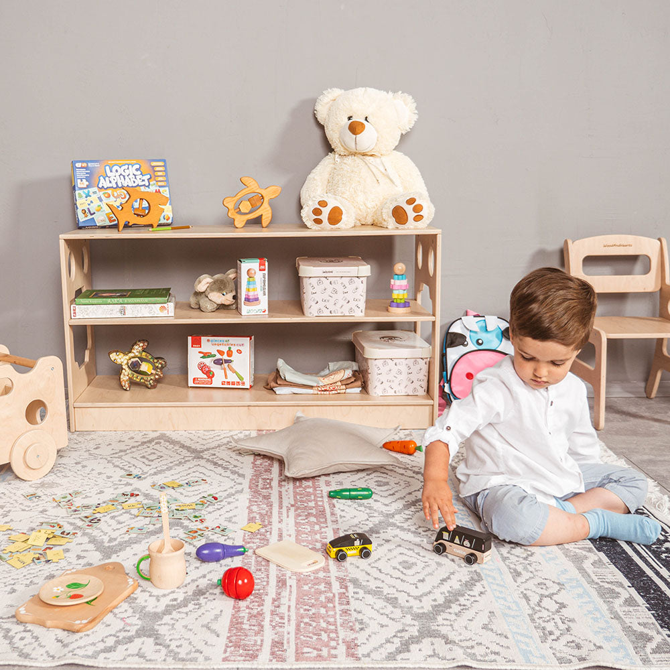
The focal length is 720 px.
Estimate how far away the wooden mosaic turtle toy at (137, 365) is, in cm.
261.3
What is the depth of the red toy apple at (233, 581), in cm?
141.6
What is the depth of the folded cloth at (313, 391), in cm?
258.0
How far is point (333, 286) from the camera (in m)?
2.479
